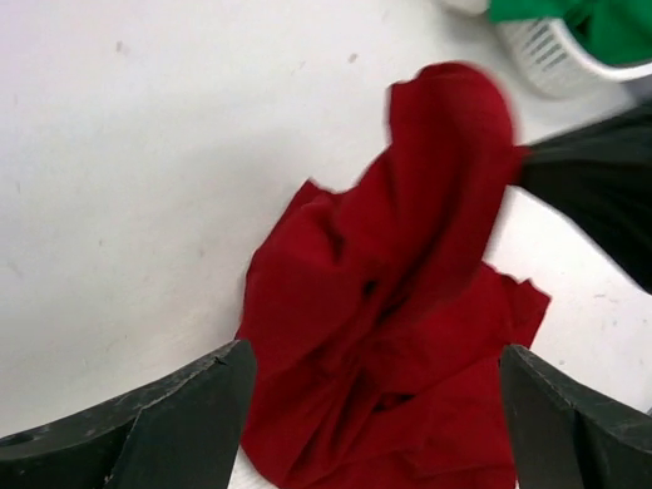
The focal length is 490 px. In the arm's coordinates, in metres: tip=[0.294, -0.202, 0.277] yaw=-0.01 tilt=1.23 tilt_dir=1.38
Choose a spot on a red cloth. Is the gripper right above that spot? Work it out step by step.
Red cloth: at (349, 383)
Where the gripper would land: (235, 411)
Offset right in the picture ≈ 0.071 m
Offset up in the picture ≈ 0.020 m
Picture right, in the arm's axes = (cos(yaw), sin(yaw)) = (cos(-0.01), sin(-0.01)) = (1.000, -0.010)
Picture up, in the arm's axes = (-sin(yaw), cos(yaw)) = (0.010, 1.000)
Move = offset right × picture right + offset up × picture up = 0.071 × (1.000, -0.010) + 0.020 × (0.010, 1.000) = (0.071, 0.019) m
Goal = tip + move = (0.294, -0.202) + (0.071, 0.019) = (0.365, -0.183) m
Length of the move = √(0.071² + 0.019²) = 0.073 m
Lined up (within 0.02 m)? 0.073 ≥ 0.02, so no
